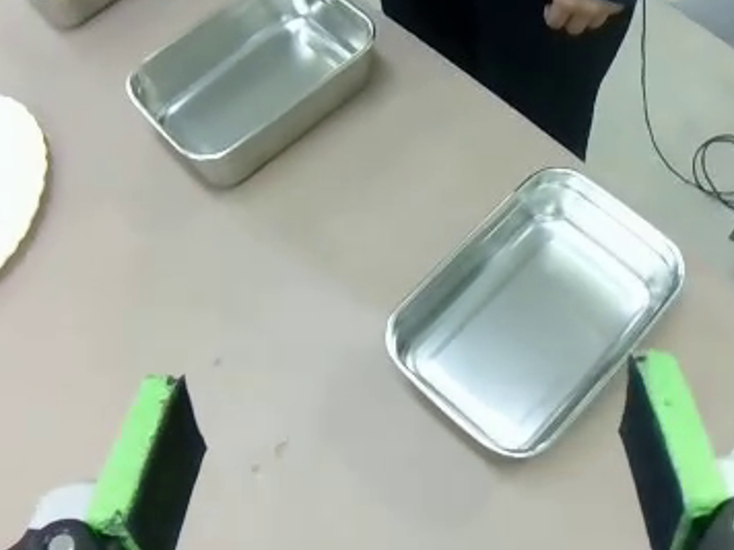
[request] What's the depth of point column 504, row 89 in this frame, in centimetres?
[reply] 101.2
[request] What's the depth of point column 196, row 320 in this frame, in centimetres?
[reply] 52.7
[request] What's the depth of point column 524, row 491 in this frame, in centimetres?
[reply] 45.8
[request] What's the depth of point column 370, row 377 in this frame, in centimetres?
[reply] 50.0
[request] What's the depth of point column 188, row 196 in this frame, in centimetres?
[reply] 57.3
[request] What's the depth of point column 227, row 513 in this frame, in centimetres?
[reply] 46.6
